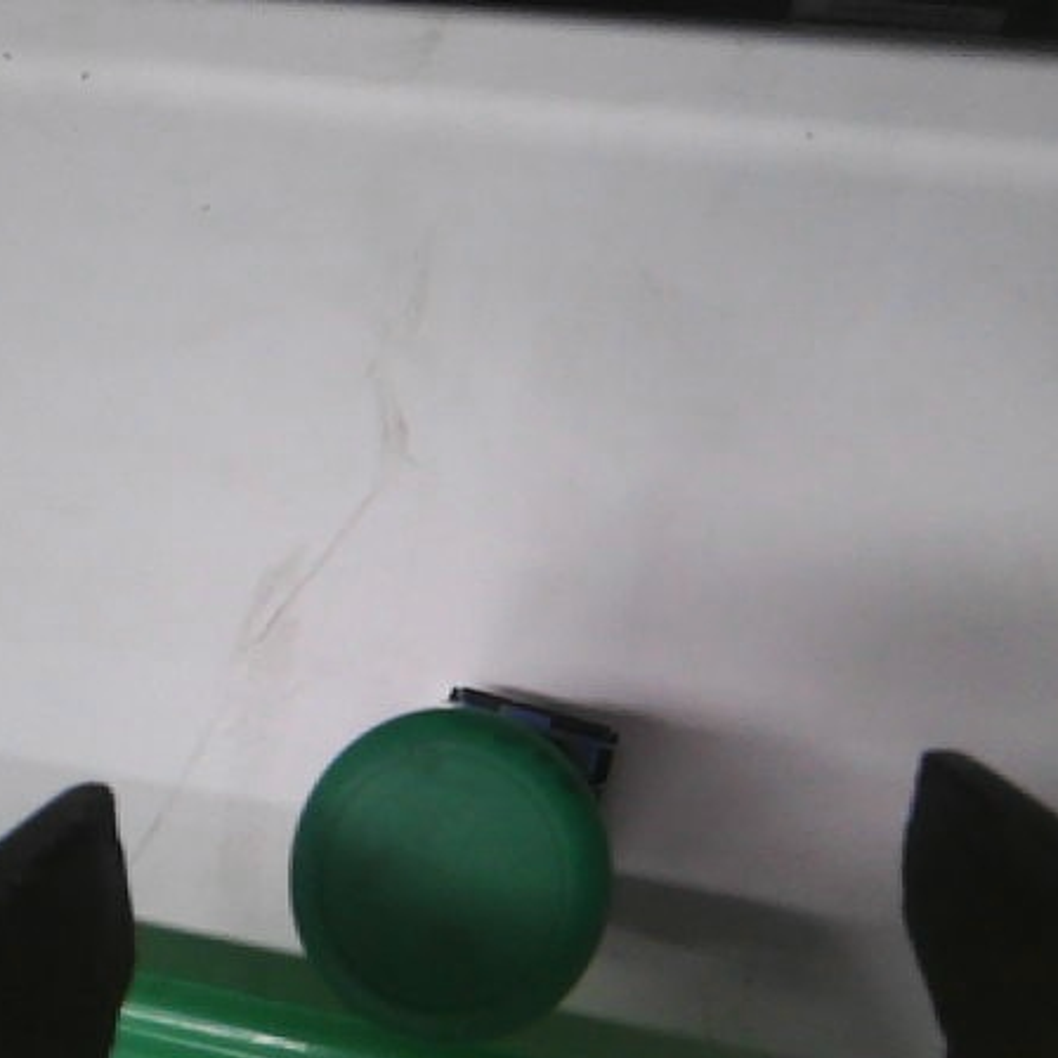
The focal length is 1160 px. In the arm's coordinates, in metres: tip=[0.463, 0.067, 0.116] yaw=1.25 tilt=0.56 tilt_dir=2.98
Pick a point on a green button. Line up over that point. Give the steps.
Green button: pixel (452, 863)
Going straight down, the gripper lands at: (552, 844)
Error right in the image ≈ -0.012 m
Error up in the image ≈ -0.002 m
Image right, in the arm's axes = (cos(yaw), sin(yaw)) = (cos(1.25), sin(1.25)) = (0.315, 0.949)
Image up, in the arm's axes = (-sin(yaw), cos(yaw)) = (-0.949, 0.315)
Move = error right · image right + error up · image up = -0.012 · (0.315, 0.949) + (-0.002) · (-0.949, 0.315) = (-0.002, -0.012) m
Goal = tip + move = (0.463, 0.067) + (-0.002, -0.012) = (0.461, 0.055) m
Length of the move = √((-0.002)² + (-0.012)²) = 0.012 m
Lined up already (within 0.02 m)? 0.012 < 0.02, so yes
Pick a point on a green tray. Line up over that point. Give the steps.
Green tray: pixel (237, 1045)
Going straight down, the gripper lands at: (552, 844)
Error right in the image ≈ -0.056 m
Error up in the image ≈ -0.032 m
Image right, in the arm's axes = (cos(yaw), sin(yaw)) = (cos(1.25), sin(1.25)) = (0.315, 0.949)
Image up, in the arm's axes = (-sin(yaw), cos(yaw)) = (-0.949, 0.315)
Move = error right · image right + error up · image up = -0.056 · (0.315, 0.949) + (-0.032) · (-0.949, 0.315) = (0.013, -0.063) m
Goal = tip + move = (0.463, 0.067) + (0.013, -0.063) = (0.476, 0.004) m
Length of the move = √(0.013² + (-0.063)²) = 0.064 m
Lined up already (within 0.02 m)? 0.064 ≥ 0.02, so no
